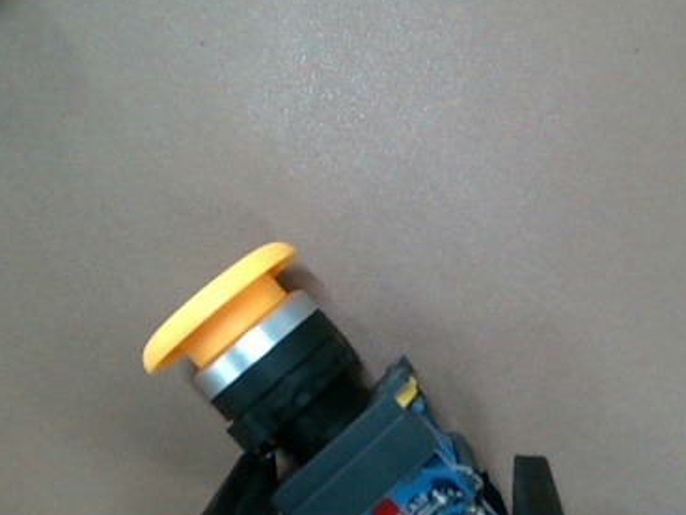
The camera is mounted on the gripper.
**Question:** How far away does the yellow-capped button at <323, 443> sit from the point where this was shot? Answer in a sentence.
**Answer:** The yellow-capped button at <323, 443> sits 14.6 cm from the camera.

**Question:** How far away does pixel <399, 334> sit from the point where this was shot? Answer in a sentence.
**Answer:** Pixel <399, 334> sits 17.2 cm from the camera.

**Question:** How far away does pixel <101, 4> sit from the point where this was shot? Answer in a sentence.
**Answer:** Pixel <101, 4> sits 18.3 cm from the camera.

**Question:** How far away does pixel <405, 329> sit from the point where this was shot? Answer in a sentence.
**Answer:** Pixel <405, 329> sits 17.2 cm from the camera.

**Question:** How far away does pixel <457, 170> sit from the point where this was shot? Answer in a sentence.
**Answer:** Pixel <457, 170> sits 17.2 cm from the camera.

**Question:** How far away does pixel <504, 178> sit from the point where this was shot? Answer in a sentence.
**Answer:** Pixel <504, 178> sits 17.0 cm from the camera.

**Question:** the depth at pixel <116, 243>? Answer in a sentence.
**Answer:** Looking through the camera, pixel <116, 243> is about 18.1 cm away.

